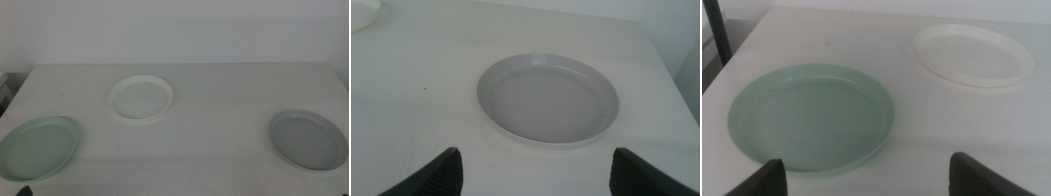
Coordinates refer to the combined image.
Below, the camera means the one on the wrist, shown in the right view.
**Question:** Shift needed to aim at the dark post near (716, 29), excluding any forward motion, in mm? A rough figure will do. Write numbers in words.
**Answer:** two hundred nine millimetres left, thirty-one millimetres up

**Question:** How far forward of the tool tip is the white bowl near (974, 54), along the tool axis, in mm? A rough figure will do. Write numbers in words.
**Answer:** three hundred sixty-five millimetres

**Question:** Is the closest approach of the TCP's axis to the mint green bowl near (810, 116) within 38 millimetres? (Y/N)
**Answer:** N

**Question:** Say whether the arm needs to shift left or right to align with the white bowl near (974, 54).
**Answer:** right

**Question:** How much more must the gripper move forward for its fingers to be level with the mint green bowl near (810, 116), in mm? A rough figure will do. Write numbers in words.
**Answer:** one hundred ninety-seven millimetres

